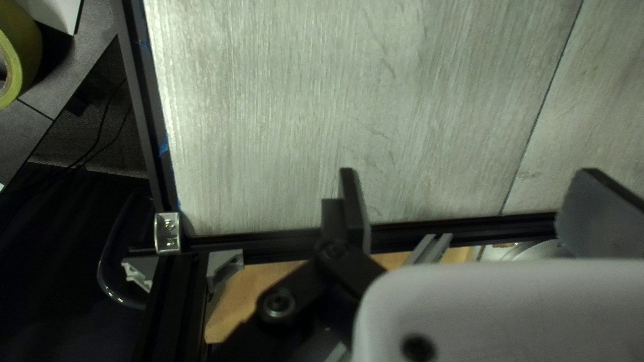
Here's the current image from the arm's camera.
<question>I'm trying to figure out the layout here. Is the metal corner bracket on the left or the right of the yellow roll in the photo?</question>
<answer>Right.</answer>
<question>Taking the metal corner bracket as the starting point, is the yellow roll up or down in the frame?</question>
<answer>Up.</answer>
